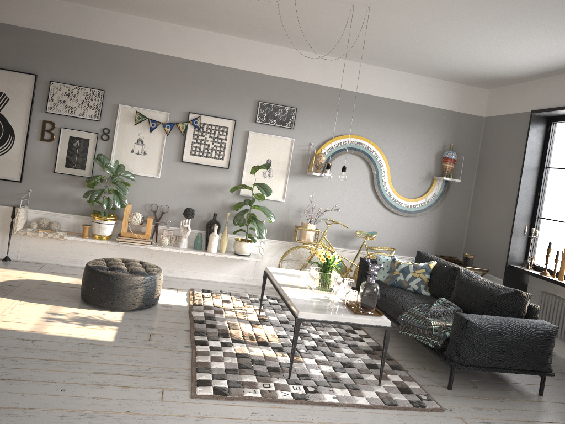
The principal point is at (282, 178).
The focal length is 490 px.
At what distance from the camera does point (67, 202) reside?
5672 mm

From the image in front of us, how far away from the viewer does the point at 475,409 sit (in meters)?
3.50

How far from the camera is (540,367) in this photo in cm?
386

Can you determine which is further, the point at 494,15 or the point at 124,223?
the point at 124,223

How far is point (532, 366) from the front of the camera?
3.84 metres

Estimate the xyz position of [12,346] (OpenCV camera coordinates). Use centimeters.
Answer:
(-186, 116, 336)

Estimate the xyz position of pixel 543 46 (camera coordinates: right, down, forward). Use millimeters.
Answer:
(2429, -1234, 4548)

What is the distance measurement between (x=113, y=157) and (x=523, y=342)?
4.58m

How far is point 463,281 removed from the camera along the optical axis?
470 centimetres

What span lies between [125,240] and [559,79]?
5.17m

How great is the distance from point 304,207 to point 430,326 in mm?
2584

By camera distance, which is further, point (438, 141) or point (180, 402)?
point (438, 141)

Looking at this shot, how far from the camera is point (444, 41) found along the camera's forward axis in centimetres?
488

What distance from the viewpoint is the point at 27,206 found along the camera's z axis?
18.2 ft

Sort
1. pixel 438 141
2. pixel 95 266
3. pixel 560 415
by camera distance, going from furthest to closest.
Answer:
pixel 438 141, pixel 95 266, pixel 560 415

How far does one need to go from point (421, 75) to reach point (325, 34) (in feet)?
5.95

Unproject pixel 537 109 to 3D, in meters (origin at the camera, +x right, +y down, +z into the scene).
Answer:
(2.97, -0.80, 5.69)

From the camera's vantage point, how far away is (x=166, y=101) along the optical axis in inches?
230

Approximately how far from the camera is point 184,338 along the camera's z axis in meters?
3.99

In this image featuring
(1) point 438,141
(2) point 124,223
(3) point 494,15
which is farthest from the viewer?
(1) point 438,141

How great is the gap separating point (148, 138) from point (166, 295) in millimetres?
1865

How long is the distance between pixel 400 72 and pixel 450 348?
12.3ft

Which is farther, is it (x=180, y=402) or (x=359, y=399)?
(x=359, y=399)
